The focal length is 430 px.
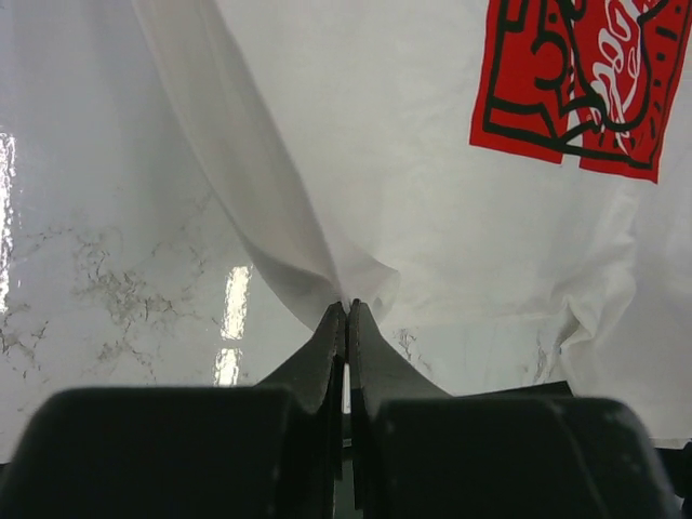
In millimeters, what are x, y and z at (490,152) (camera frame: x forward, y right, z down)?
(289, 95, -74)

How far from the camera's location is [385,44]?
0.762 feet

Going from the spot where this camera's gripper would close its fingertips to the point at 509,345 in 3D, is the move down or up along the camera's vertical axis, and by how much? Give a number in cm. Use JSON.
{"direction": "down", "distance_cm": 5.0}

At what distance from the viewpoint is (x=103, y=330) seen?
0.627 ft

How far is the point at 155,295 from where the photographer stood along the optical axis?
20.0cm

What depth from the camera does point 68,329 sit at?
7.25 inches

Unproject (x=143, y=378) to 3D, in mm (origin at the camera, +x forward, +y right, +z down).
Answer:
(205, -102, 57)

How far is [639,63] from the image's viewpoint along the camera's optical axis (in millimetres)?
355

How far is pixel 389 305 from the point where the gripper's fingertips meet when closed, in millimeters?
120

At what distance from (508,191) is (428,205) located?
0.245 ft

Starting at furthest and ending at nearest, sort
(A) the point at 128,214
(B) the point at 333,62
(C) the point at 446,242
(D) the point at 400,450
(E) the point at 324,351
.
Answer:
(C) the point at 446,242 > (B) the point at 333,62 > (A) the point at 128,214 > (E) the point at 324,351 > (D) the point at 400,450

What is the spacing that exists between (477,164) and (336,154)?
108mm

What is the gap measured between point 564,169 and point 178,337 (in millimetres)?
304

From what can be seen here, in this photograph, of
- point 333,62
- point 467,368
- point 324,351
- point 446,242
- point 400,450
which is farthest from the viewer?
point 467,368

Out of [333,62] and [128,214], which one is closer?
[128,214]

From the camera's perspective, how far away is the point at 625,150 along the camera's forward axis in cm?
37.0

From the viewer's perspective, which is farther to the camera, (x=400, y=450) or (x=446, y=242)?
(x=446, y=242)

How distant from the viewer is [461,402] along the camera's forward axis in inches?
1.31

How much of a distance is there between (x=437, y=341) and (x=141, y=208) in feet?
0.684

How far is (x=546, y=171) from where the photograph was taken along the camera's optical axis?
12.72 inches

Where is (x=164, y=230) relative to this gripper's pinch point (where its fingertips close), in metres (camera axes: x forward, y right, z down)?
(0.046, -0.085, -0.033)

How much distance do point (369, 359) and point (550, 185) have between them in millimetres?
292

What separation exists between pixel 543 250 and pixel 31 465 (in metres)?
0.360

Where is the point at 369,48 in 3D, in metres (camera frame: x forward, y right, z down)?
(0.228, 0.009, -0.115)

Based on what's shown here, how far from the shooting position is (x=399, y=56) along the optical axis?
23.8 cm

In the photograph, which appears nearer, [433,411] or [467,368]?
[433,411]

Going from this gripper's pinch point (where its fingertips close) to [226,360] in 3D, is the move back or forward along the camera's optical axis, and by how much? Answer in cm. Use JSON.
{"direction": "forward", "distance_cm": 7.5}
